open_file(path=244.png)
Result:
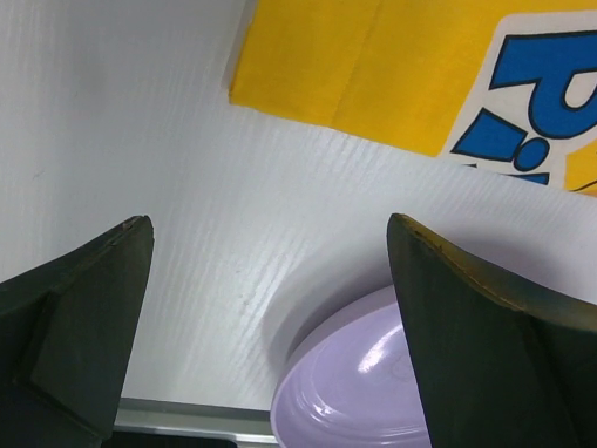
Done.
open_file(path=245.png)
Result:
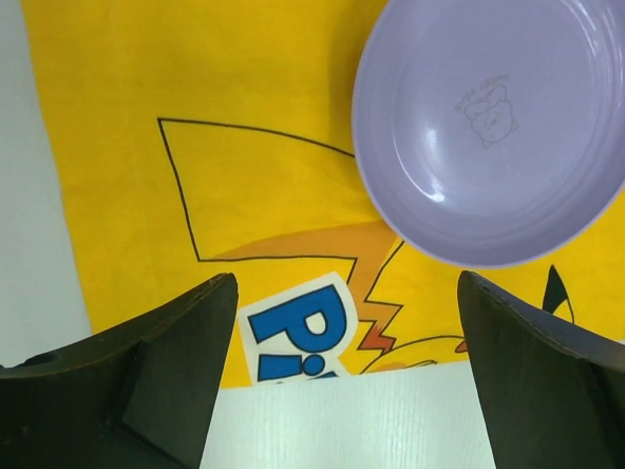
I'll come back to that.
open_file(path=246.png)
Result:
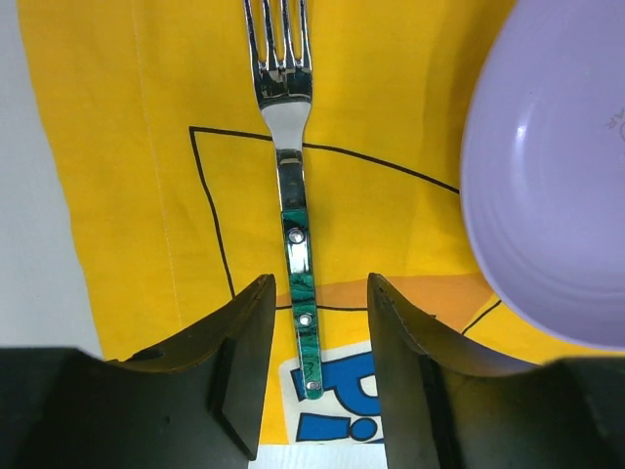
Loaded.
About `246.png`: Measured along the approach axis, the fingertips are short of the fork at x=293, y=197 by 0.038 m.
